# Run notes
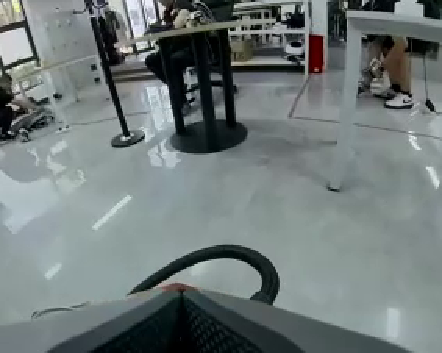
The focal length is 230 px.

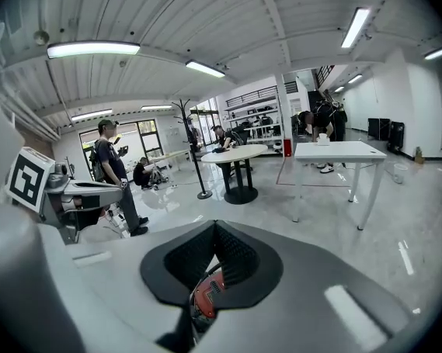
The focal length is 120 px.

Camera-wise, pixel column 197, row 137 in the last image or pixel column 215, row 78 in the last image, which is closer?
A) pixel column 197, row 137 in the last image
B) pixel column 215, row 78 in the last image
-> B
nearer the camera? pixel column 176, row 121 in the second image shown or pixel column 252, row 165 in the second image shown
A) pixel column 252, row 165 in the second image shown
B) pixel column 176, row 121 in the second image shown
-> A
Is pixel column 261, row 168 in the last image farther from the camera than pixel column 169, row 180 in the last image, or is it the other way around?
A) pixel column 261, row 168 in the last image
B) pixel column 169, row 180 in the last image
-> B
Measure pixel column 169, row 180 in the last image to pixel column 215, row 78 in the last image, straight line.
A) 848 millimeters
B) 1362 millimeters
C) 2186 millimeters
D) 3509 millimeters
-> D
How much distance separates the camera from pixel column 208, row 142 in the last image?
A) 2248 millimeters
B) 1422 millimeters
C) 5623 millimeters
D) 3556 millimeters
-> C
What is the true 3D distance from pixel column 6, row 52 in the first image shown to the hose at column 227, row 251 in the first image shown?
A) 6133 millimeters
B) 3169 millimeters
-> A
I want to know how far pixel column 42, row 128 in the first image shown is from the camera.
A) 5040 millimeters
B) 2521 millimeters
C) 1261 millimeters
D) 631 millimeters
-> B
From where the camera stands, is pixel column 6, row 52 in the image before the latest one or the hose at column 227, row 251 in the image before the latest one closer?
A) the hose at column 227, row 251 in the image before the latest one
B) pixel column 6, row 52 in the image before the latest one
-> A
